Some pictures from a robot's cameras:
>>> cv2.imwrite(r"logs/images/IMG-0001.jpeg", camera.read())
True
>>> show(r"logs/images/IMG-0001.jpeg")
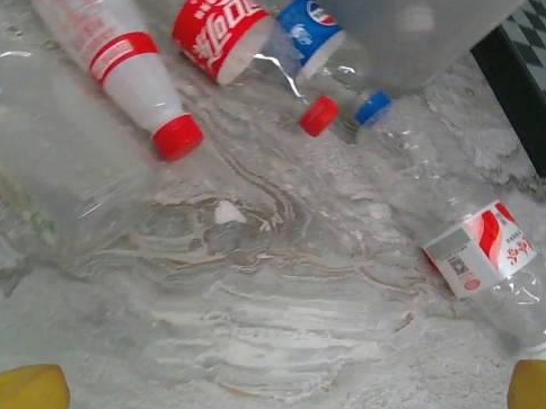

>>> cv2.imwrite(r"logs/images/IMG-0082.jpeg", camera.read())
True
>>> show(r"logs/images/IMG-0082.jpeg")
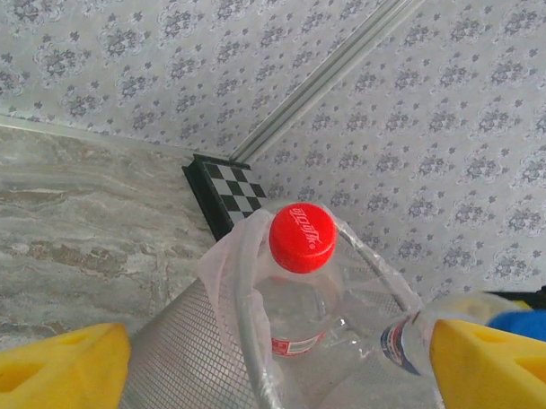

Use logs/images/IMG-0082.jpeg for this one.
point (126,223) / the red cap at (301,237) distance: 17.7 inches
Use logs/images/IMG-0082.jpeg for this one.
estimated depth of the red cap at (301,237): 5.9 inches
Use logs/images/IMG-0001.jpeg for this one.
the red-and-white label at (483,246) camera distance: 12.1 inches
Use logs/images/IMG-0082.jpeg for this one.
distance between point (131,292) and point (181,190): 10.1 inches
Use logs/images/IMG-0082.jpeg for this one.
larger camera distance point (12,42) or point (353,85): point (353,85)
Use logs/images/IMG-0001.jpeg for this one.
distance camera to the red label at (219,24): 12.0 inches
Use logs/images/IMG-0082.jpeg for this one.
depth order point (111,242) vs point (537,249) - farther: point (537,249)
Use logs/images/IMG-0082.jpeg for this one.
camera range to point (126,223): 21.0 inches
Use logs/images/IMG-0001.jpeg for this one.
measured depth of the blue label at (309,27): 13.7 inches
